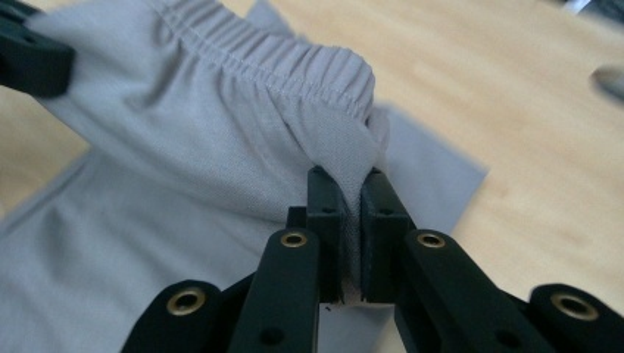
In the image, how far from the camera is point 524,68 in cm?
28.0

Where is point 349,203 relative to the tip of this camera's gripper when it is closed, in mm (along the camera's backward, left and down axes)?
(22, -2, 1)

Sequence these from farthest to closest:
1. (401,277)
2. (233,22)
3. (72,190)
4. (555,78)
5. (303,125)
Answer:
1. (555,78)
2. (72,190)
3. (233,22)
4. (303,125)
5. (401,277)

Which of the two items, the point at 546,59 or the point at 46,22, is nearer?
the point at 46,22

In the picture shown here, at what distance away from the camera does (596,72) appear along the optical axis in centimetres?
27.9

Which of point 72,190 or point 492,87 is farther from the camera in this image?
point 492,87

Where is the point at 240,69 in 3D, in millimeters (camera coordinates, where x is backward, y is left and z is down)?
(-108, 24, -36)

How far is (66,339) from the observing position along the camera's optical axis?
168 mm

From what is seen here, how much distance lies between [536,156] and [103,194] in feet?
0.963

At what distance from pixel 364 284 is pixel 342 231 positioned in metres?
0.015

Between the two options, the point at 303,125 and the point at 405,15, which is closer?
the point at 303,125

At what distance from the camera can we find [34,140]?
0.736 ft

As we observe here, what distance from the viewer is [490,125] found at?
244 millimetres

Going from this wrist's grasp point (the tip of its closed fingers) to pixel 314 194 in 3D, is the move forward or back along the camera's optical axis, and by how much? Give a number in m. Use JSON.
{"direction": "back", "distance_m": 0.029}

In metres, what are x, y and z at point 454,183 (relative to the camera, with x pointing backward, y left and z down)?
(-0.216, -0.097, 0.005)

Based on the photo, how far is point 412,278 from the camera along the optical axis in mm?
65

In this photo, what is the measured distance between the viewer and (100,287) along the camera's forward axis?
170 mm

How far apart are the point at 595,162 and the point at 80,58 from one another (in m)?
0.306

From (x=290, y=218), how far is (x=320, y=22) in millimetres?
273

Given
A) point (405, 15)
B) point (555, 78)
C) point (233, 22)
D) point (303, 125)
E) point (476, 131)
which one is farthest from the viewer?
point (405, 15)

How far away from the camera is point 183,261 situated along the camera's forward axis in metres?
0.175

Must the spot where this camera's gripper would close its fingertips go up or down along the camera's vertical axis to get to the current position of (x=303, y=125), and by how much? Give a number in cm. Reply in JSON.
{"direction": "up", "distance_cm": 2.2}

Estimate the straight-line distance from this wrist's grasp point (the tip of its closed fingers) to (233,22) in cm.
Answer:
7.7

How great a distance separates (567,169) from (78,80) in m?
0.284

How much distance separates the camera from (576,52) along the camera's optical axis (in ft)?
0.961

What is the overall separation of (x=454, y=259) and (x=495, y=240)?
159mm

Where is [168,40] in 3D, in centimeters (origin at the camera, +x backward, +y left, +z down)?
(-11.0, 4.9, -4.7)
